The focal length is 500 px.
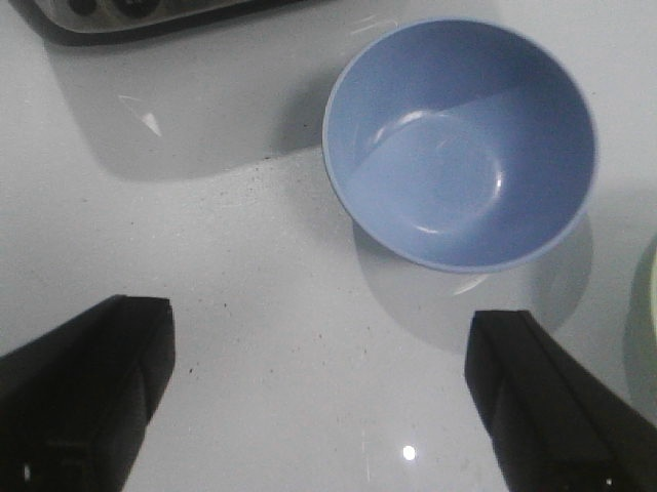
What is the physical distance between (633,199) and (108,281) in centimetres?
30.7

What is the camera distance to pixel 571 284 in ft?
0.930

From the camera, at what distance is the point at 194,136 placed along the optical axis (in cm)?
31.2

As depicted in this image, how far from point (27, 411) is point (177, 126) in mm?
263

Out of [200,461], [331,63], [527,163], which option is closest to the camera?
[200,461]

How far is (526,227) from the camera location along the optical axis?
26.0cm

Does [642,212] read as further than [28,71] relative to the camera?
No

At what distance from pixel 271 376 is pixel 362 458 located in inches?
2.48

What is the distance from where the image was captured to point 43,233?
0.972 ft

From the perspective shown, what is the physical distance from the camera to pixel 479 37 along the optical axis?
0.888 feet

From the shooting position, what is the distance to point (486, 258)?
0.249 metres

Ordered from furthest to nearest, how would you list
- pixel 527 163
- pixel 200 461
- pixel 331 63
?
pixel 331 63 → pixel 527 163 → pixel 200 461

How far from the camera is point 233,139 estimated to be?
311 mm

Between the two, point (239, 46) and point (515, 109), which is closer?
point (515, 109)

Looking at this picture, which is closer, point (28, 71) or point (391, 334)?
point (391, 334)

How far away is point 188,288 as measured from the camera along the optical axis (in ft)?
0.939

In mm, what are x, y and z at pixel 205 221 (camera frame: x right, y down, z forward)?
(-73, -1, 297)

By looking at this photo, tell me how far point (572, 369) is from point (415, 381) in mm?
194

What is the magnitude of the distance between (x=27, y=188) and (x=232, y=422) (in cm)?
18.5

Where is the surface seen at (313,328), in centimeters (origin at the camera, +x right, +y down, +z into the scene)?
(-0.9, 5.8, 27.9)

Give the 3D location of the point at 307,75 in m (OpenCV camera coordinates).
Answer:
(-0.014, -0.095, 0.323)

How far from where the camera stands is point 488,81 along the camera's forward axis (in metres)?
0.285
